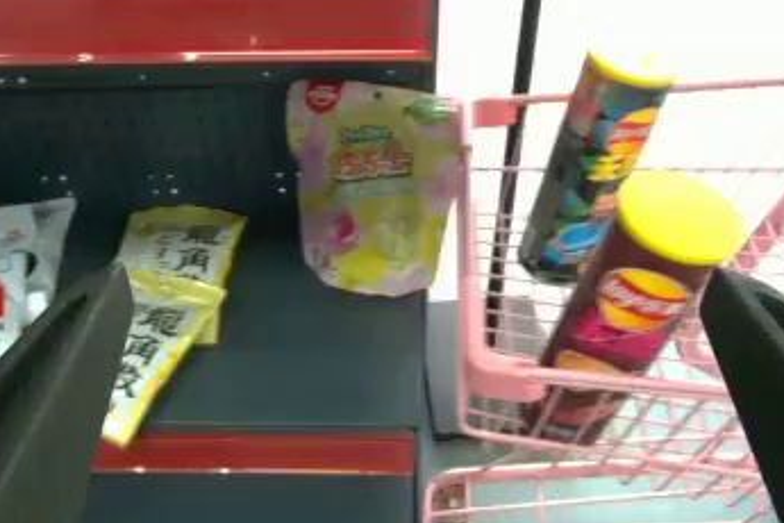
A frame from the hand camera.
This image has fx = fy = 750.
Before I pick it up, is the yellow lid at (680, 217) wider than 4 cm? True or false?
True.

